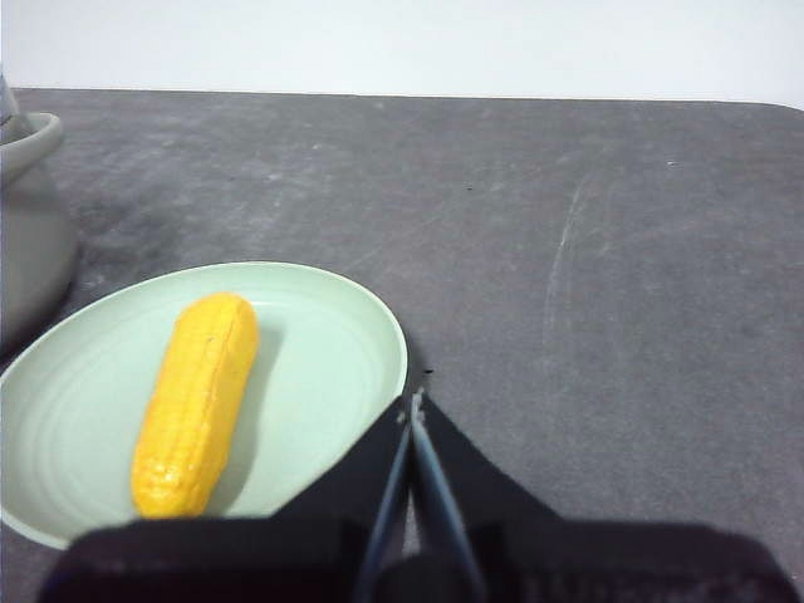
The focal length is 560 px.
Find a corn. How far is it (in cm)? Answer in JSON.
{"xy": [191, 417], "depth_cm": 24.0}
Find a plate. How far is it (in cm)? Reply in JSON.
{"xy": [331, 364], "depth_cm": 31.5}
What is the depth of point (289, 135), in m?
0.640
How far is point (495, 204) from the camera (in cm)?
48.5
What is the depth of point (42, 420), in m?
0.277
